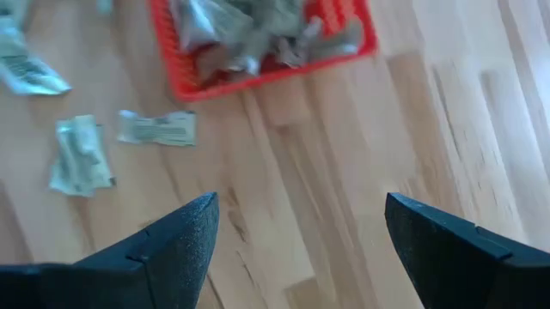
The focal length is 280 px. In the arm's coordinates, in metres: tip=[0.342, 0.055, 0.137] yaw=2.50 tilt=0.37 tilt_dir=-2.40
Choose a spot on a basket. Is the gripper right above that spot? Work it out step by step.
Basket: pixel (258, 51)
Going straight down, the gripper lands at: (278, 176)
Error right in the image ~ -0.019 m
Error up in the image ~ 0.101 m
Image right, in the arm's axes = (cos(yaw), sin(yaw)) = (cos(2.50), sin(2.50)) = (-0.801, 0.598)
Image up, in the arm's axes = (-sin(yaw), cos(yaw)) = (-0.598, -0.801)
Move = error right * image right + error up * image up = -0.019 * (-0.801, 0.598) + 0.101 * (-0.598, -0.801) = (-0.045, -0.092) m
Target = tip + move = (0.342, 0.055) + (-0.045, -0.092) = (0.297, -0.037) m
Length of the move = sqrt((-0.045)**2 + (-0.092)**2) = 0.102 m
Lined up (within 0.02 m)? 0.102 >= 0.02, so no
